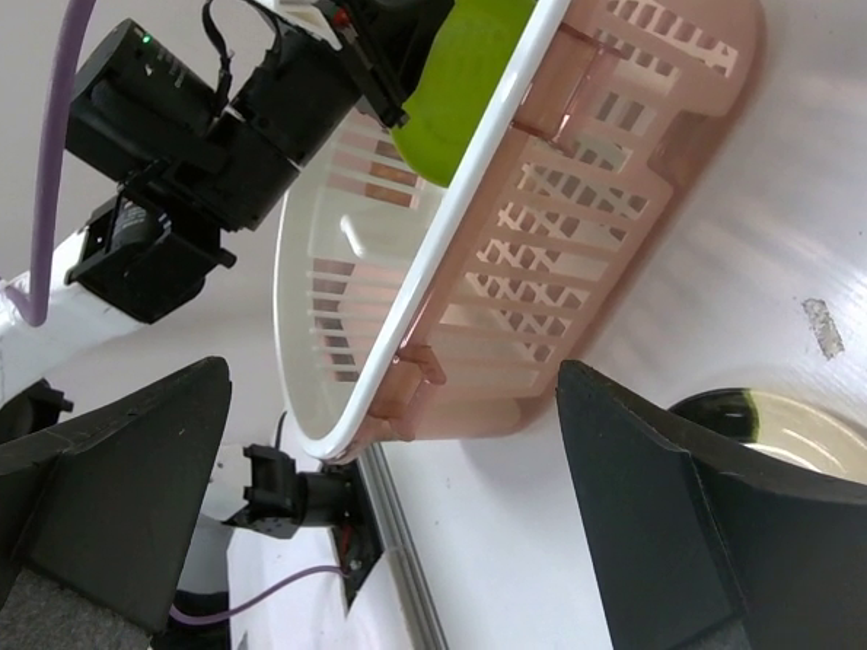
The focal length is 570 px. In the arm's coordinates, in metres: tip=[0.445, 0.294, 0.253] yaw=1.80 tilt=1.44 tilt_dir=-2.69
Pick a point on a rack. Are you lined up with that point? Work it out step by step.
Rack: at (636, 82)
Spot straight below the gripper: (845, 453)
Error right in the picture ≈ 0.005 m, ignoring height (the point only appears left of the landing spot because of the viewpoint)
Error up in the picture ≈ 0.165 m
Picture right, in the arm's axes = (cos(yaw), sin(yaw)) = (cos(1.80), sin(1.80)) = (-0.227, 0.974)
Picture up, in the arm's axes = (-sin(yaw), cos(yaw)) = (-0.974, -0.227)
Move = error right * picture right + error up * picture up = 0.005 * (-0.227, 0.974) + 0.165 * (-0.974, -0.227) = (-0.162, -0.033) m
Goal = tip + move = (0.445, 0.294) + (-0.162, -0.033) = (0.283, 0.261) m
Length of the move = sqrt((-0.162)^2 + (-0.033)^2) = 0.165 m
Lined up (within 0.02 m)? 0.165 >= 0.02, so no
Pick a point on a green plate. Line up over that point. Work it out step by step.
Green plate: at (468, 61)
Spot straight below the gripper: (845, 453)
Error right in the picture ≈ -0.112 m
Error up in the picture ≈ 0.285 m
Picture right, in the arm's axes = (cos(yaw), sin(yaw)) = (cos(1.80), sin(1.80)) = (-0.227, 0.974)
Picture up, in the arm's axes = (-sin(yaw), cos(yaw)) = (-0.974, -0.227)
Move = error right * picture right + error up * picture up = -0.112 * (-0.227, 0.974) + 0.285 * (-0.974, -0.227) = (-0.252, -0.174) m
Goal = tip + move = (0.445, 0.294) + (-0.252, -0.174) = (0.193, 0.120) m
Length of the move = sqrt((-0.252)^2 + (-0.174)^2) = 0.306 m
Already lined up (within 0.02 m)? 0.306 >= 0.02, so no
